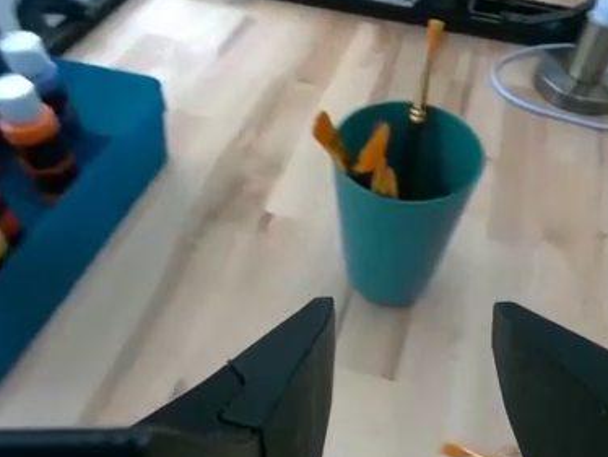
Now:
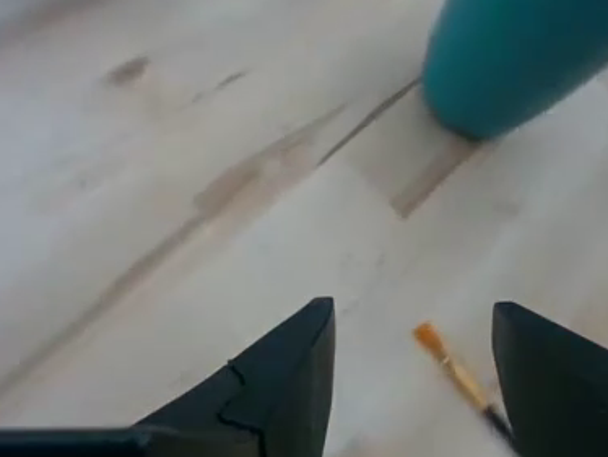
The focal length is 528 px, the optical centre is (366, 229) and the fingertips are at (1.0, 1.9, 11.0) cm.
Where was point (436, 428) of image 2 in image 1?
out of view
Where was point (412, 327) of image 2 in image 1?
[438, 449]
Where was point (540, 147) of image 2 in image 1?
[451, 281]
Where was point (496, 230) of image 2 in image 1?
[455, 353]
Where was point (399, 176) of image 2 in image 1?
[376, 357]
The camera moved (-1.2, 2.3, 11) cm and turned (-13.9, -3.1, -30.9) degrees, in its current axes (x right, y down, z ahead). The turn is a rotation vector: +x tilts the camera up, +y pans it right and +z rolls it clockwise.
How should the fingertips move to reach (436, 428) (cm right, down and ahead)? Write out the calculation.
In image 1: out of view, so can't triangulate
Depth by eye ≈ 20.8 cm
Right of the camera = (x - centre x) × depth / focal length = (436 - 366) × 20.8 / 528 = 2.8 cm
Down from the camera = (y - centre y) × depth / focal length = (428 - 229) × 20.8 / 528 = 7.8 cm
Offset = (right, down, depth) - fingertips = (2.8, 7.8, 20.8) - (1.0, 1.9, 11.0) = (1.8, 5.9, 9.8) cm
Would closing now pinch that exact spot? no
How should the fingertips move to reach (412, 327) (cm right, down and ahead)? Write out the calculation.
In image 1: (438, 449)
Lens distortion: small
Without the rotation = (438, 449) rotated by (13.9, 3.1, 30.9) degrees = (377, 328)
Disparity in x = 377 - 412 = -35 px
Pixels from centre = 377 - 366 = 11 px
Depth = (focal length × move right - pixels from centre × move ahead) / disparity = (528 × (-1.2) - 11 × 11) / (-35) = (-633.6 - 121) / (-35) = -754.6 / (-35) = 21.6 cm
Right of the camera = (x - centre x) × depth / focal length = (412 - 366) × 21.6 / 528 = 1.9 cm
Down from the camera = (y - centre y) × depth / focal length = (327 - 229) × 21.6 / 528 = 4.0 cm
Offset = (right, down, depth) - fingertips = (1.9, 4.0, 21.6) - (1.0, 1.9, 11.0) = (0.9, 2.1, 10.6) cm
Would closing now pinch that exact spot? no
